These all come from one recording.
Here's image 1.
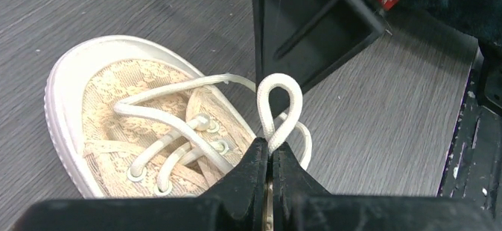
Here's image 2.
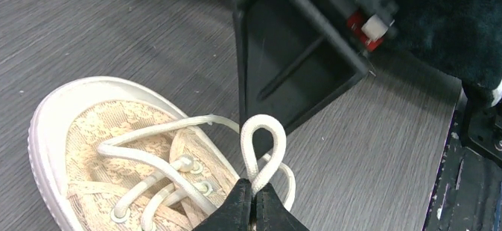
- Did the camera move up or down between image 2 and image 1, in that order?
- down
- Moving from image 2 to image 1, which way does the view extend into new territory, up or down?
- down
